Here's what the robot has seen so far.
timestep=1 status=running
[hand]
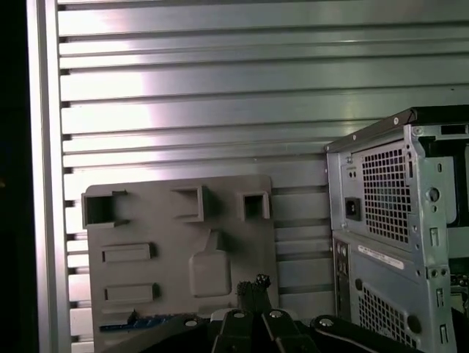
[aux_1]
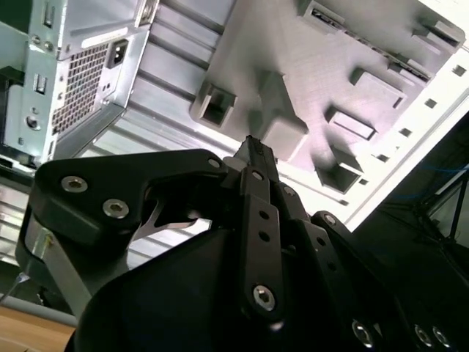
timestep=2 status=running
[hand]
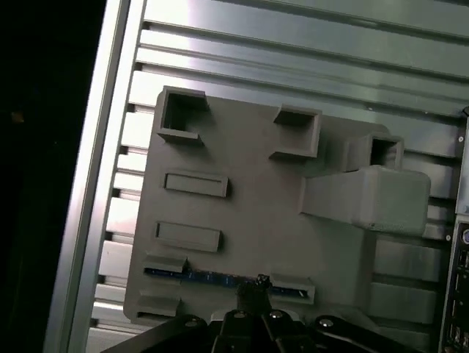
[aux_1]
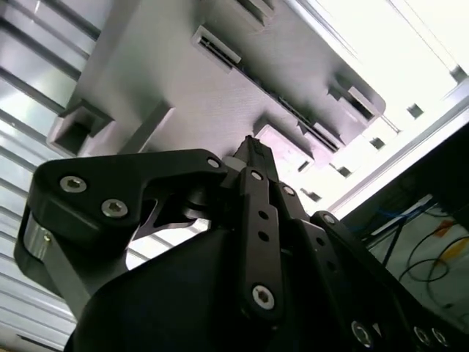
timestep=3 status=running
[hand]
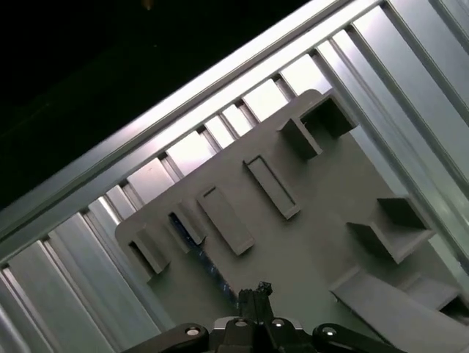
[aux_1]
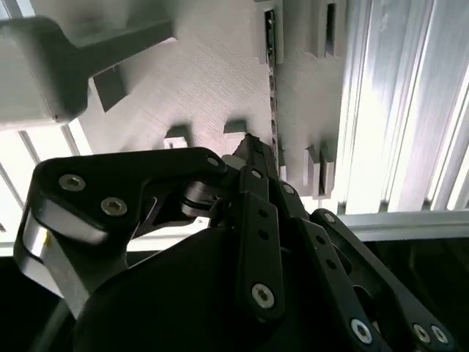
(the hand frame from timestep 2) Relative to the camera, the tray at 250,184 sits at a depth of 261 mm.
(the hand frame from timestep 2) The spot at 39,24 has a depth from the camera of 1051 mm.
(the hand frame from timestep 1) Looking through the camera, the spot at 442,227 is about 183 mm away.
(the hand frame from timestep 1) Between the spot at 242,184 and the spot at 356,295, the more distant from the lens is the spot at 242,184.
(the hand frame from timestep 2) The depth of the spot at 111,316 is 260 mm.
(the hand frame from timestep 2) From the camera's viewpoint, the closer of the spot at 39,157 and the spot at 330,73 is the spot at 330,73.
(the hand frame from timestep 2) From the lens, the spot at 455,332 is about 243 mm away.
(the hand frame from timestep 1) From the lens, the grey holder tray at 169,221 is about 338 mm away.
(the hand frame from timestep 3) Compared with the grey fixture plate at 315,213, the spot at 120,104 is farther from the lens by 697 mm.
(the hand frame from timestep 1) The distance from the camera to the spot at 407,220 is 198 mm.
